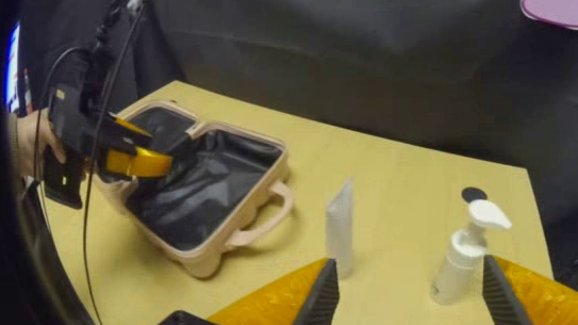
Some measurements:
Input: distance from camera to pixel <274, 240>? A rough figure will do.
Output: 549 mm
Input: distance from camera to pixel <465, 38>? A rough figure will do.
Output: 555 mm
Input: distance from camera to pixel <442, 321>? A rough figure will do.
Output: 382 mm
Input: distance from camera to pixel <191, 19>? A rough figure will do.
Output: 915 mm
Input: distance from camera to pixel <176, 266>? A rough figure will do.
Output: 501 mm
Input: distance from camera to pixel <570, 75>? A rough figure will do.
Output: 480 mm
